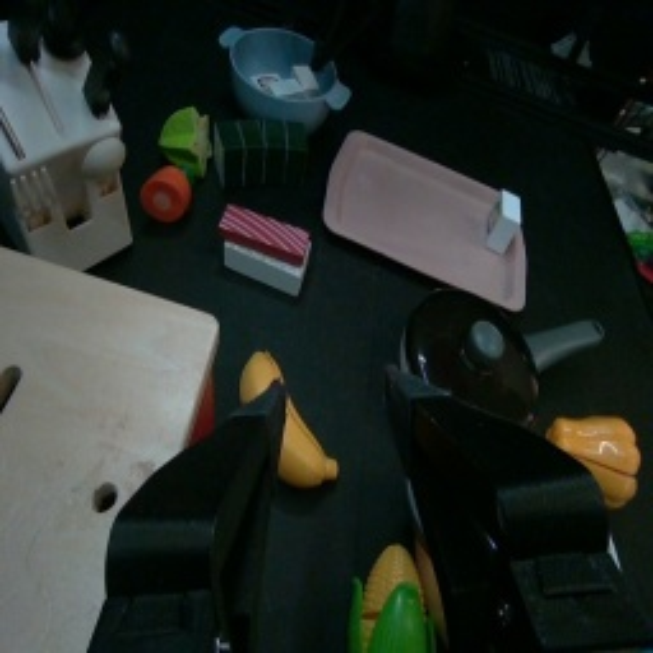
Input: The black pan is how far from the camera? Tell me briefly.
Output: Measured from the camera, the black pan is 28.6 centimeters away.
Input: What distance is the wooden board at (x=77, y=386) from the camera at? Tell me briefly.
Output: The distance between the lens and the wooden board at (x=77, y=386) is 18.7 centimeters.
